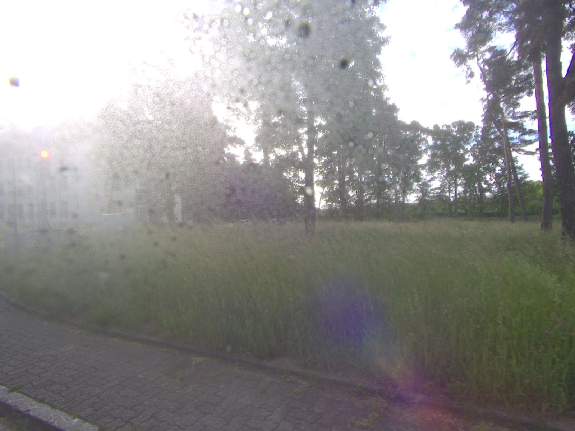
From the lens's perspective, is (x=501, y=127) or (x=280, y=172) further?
(x=280, y=172)

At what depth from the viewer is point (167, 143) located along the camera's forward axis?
49.5 ft

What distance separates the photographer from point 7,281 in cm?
683

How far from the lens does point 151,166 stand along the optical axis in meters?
17.0

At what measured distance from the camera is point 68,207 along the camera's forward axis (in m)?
48.1

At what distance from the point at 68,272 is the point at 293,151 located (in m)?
14.2

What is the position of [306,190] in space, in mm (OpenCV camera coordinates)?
(1074, -1333, 19714)

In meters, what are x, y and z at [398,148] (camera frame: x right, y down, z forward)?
(14.61, -8.51, 46.76)

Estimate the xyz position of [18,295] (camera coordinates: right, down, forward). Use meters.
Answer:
(-4.71, 1.35, 6.07)

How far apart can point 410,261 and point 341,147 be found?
606 inches

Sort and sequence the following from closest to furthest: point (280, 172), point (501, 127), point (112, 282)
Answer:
point (112, 282) < point (501, 127) < point (280, 172)

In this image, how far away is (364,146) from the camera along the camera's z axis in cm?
1905

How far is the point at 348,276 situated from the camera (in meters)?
4.28

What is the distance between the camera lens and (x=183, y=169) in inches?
1157

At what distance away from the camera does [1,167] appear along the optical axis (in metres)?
57.2

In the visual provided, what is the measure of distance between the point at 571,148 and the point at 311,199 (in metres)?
11.6

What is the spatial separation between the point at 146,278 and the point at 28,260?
4607 millimetres

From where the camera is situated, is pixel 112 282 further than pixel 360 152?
No

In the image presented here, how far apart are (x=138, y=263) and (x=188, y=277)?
831 millimetres

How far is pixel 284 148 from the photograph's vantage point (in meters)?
19.2

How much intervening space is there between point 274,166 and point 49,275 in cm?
1473

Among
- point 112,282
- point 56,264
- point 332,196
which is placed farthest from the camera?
point 332,196

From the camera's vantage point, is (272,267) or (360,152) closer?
(272,267)
